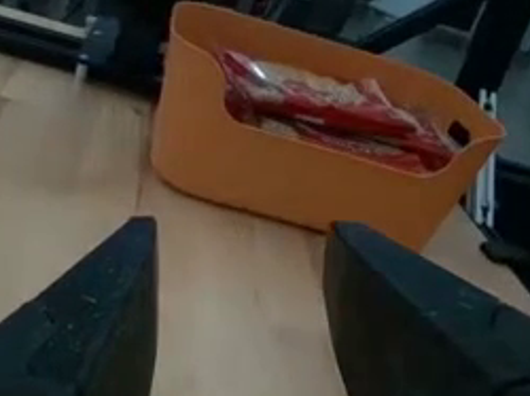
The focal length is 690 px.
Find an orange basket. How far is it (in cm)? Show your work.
Position in the image: (274, 176)
Edge pixels: (164, 89), (474, 180)
Apparent size = sqrt((474 - 164)^2 + (180 - 89)^2) = 323 px
Real size: about 24.6 cm
Distance = focal length * real size / apparent size = 690 * 24.6 / 323 = 52.6 cm
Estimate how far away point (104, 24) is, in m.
0.73
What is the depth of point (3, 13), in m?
0.83
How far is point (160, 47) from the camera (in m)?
0.72
